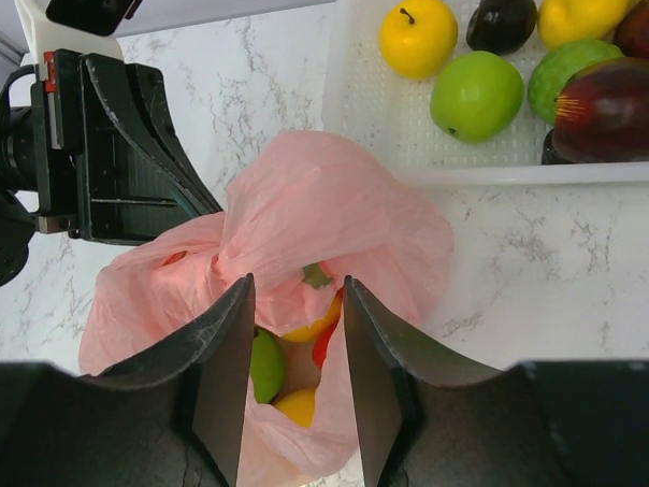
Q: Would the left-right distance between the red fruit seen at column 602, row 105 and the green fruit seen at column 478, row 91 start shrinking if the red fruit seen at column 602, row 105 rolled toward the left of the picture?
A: yes
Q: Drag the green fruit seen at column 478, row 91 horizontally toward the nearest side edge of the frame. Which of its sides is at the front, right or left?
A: right
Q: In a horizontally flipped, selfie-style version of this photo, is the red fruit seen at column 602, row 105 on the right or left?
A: left
